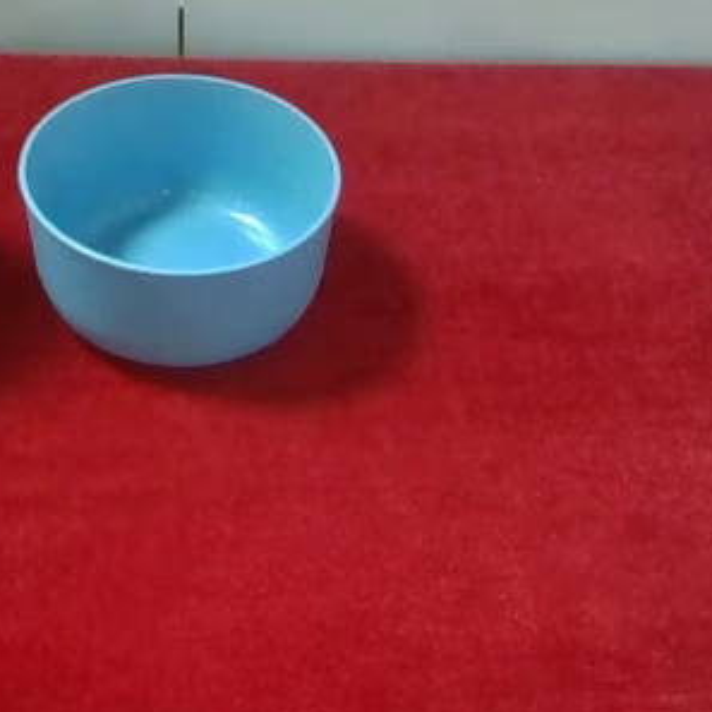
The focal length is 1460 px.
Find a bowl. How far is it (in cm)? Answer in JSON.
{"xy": [180, 216], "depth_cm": 58.1}
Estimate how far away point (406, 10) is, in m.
0.667
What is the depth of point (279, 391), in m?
0.526
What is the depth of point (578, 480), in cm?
50.5
